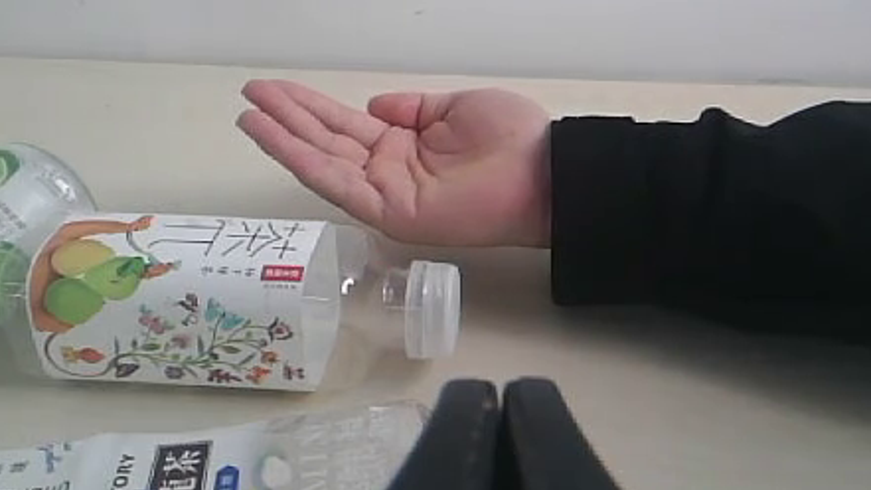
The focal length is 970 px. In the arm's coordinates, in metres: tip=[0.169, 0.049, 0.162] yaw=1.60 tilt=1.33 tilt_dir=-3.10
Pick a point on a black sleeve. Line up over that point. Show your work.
Black sleeve: pixel (854, 218)
Spot straight below the gripper: below the image
Offset right in the image ≈ 0.130 m
Offset up in the image ≈ 0.201 m
Image right, in the arm's axes = (cos(yaw), sin(yaw)) = (cos(1.60), sin(1.60)) = (-0.029, 1.000)
Image up, in the arm's axes = (-sin(yaw), cos(yaw)) = (-1.000, -0.029)
Move = offset right × image right + offset up × image up = 0.130 × (-0.029, 1.000) + 0.201 × (-1.000, -0.029) = (-0.205, 0.124) m
Goal = tip + move = (0.169, 0.049) + (-0.205, 0.124) = (-0.036, 0.173) m
Length of the move = √((-0.205)² + 0.124²) = 0.240 m
Lined up already (within 0.02 m)? 0.240 ≥ 0.02, so no
